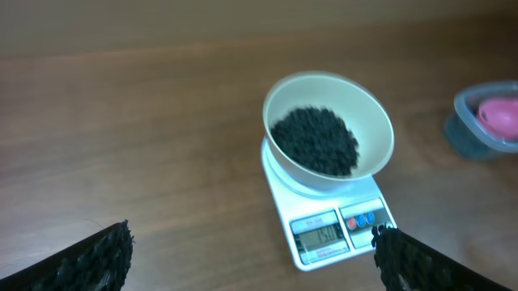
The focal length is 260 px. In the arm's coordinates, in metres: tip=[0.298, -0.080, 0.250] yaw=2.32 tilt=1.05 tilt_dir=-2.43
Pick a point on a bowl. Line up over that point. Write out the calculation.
Bowl: pixel (322, 90)
Where the gripper would land: below the image
Offset right in the image ≈ 0.106 m
Offset up in the image ≈ 0.262 m
Image right, in the arm's axes = (cos(yaw), sin(yaw)) = (cos(2.32), sin(2.32)) = (-0.681, 0.732)
Image up, in the arm's axes = (-sin(yaw), cos(yaw)) = (-0.732, -0.681)
Move = offset right × image right + offset up × image up = 0.106 × (-0.681, 0.732) + 0.262 × (-0.732, -0.681) = (-0.264, -0.101) m
New position = tip + move = (0.298, -0.080) + (-0.264, -0.101) = (0.034, -0.181) m
Length of the move = √((-0.264)² + (-0.101)²) = 0.283 m
Lined up before moving (within 0.02 m)? 0.283 ≥ 0.02, so no
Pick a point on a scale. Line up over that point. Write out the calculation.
Scale: pixel (329, 218)
Where the gripper would land: below the image
Offset right in the image ≈ 0.112 m
Offset up in the image ≈ 0.090 m
Image right, in the arm's axes = (cos(yaw), sin(yaw)) = (cos(2.32), sin(2.32)) = (-0.681, 0.732)
Image up, in the arm's axes = (-sin(yaw), cos(yaw)) = (-0.732, -0.681)
Move = offset right × image right + offset up × image up = 0.112 × (-0.681, 0.732) + 0.090 × (-0.732, -0.681) = (-0.142, 0.021) m
New position = tip + move = (0.298, -0.080) + (-0.142, 0.021) = (0.156, -0.059) m
Length of the move = √((-0.142)² + 0.021²) = 0.144 m
Lined up before moving (within 0.02 m)? 0.144 ≥ 0.02, so no
